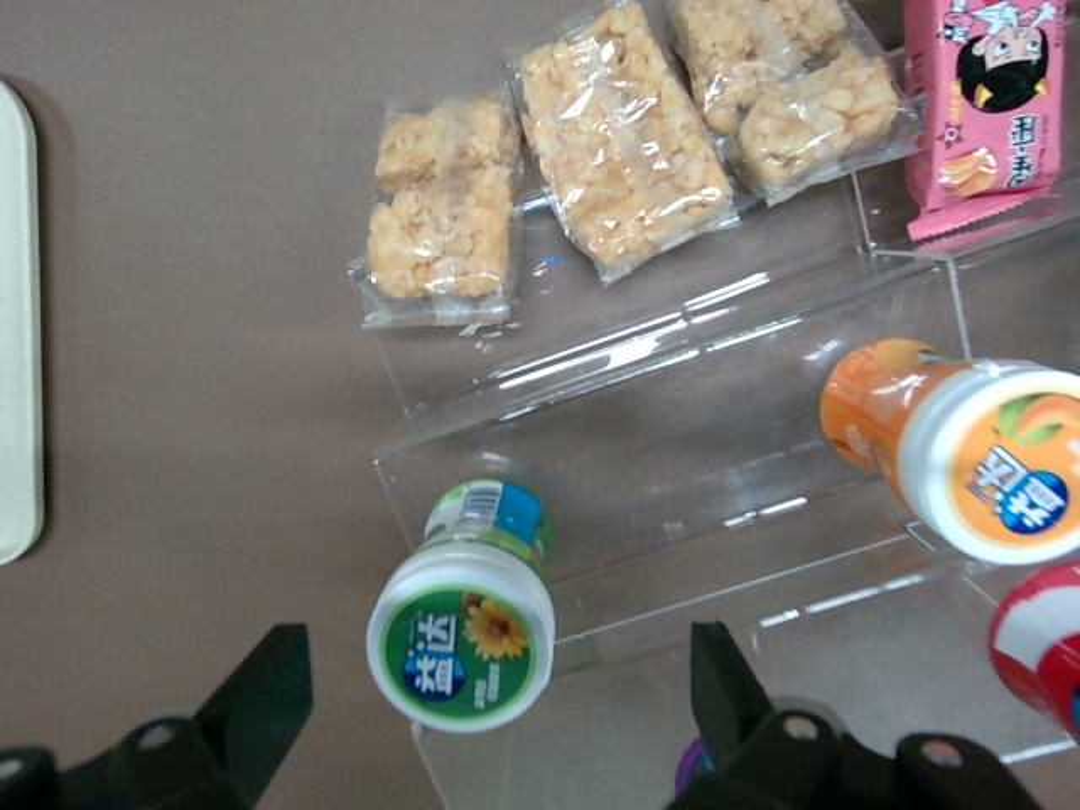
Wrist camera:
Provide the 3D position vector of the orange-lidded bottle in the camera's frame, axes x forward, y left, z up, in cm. (17.1, -10.9, -1.1)
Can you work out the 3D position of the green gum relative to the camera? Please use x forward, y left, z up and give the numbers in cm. (18.5, 2.4, -6.3)
